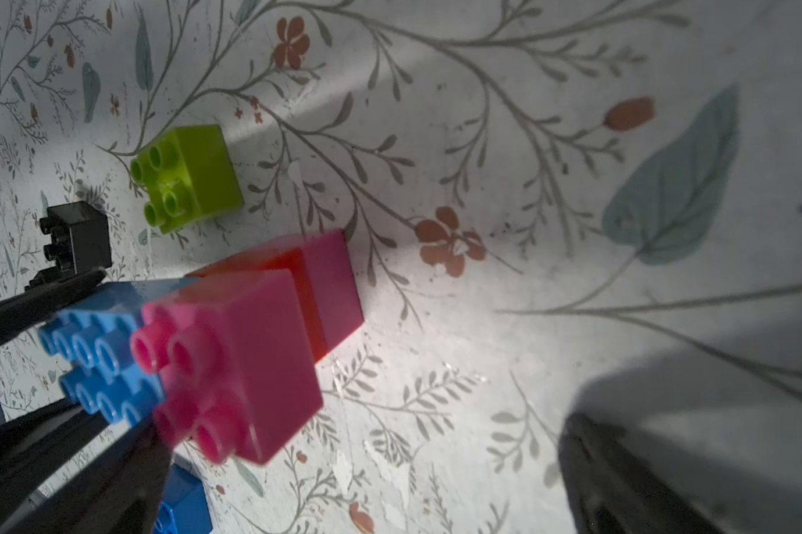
Please work out how wide the lime green brick at pixel <184, 172> is. -> 3.4 centimetres
Between the pink brick at pixel <222, 342> and the lime green brick at pixel <184, 172>, how far is it? -> 8.2 centimetres
Hey, which is nearer the camera, the pink brick at pixel <222, 342> or the lime green brick at pixel <184, 172>? -> the pink brick
